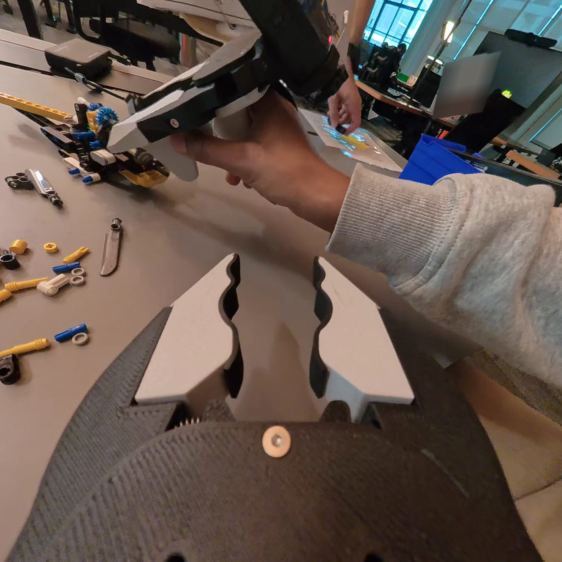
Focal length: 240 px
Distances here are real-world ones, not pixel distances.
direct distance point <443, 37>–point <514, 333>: 282.9 inches
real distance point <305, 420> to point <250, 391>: 1.7 inches
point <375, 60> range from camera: 80.7 inches
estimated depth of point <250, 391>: 6.5 inches
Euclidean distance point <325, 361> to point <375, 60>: 113.6 inches
